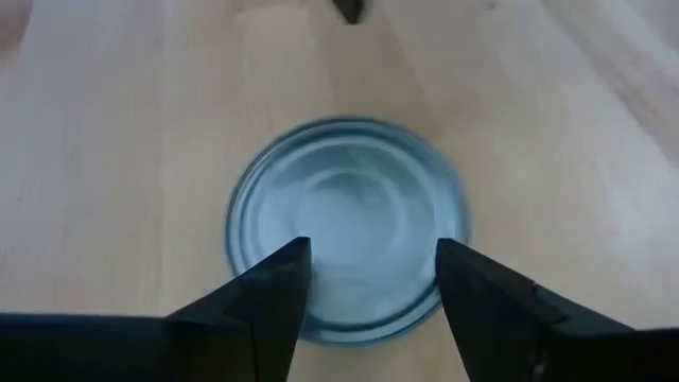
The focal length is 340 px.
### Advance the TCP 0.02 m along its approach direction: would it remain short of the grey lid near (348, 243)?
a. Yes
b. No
b

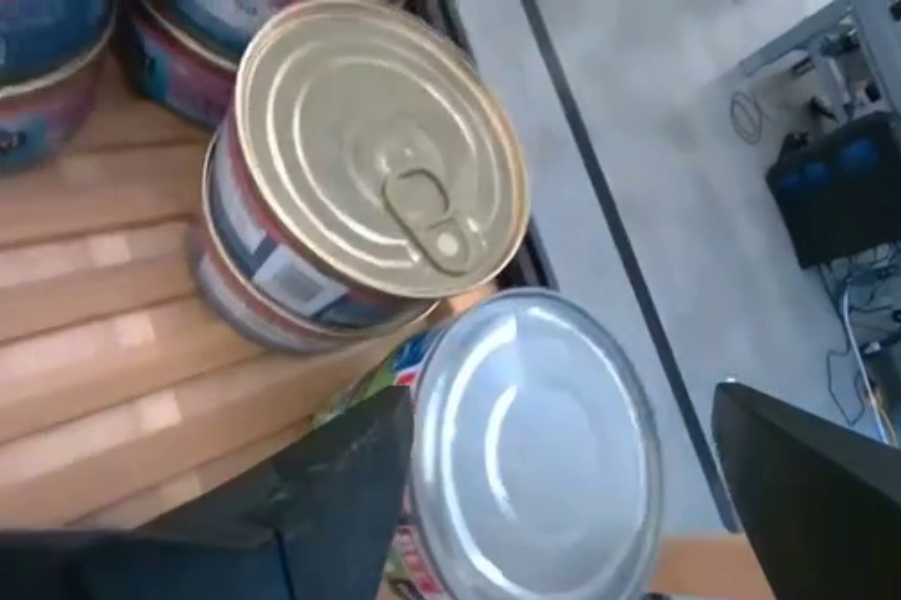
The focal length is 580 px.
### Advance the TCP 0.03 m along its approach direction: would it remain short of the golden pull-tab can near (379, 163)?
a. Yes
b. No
a

